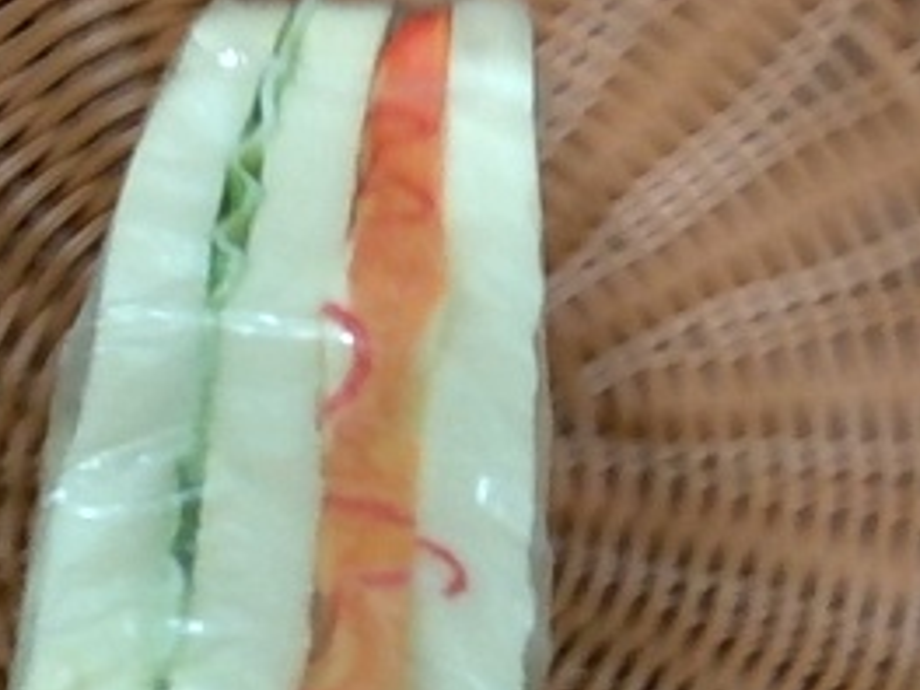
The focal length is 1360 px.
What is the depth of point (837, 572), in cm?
21.4
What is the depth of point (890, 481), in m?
0.212
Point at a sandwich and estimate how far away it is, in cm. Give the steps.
Position in the image: (292, 628)
Edges: (33, 540), (542, 634)
Span in the image = √((542 − 33)² + (634 − 540)²) = 518 px
Physical span ≈ 5.3 cm
Depth = focal length × physical span ÷ span in the image = 1360 × 5.3 ÷ 518 = 13.9 cm
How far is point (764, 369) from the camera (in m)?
0.209
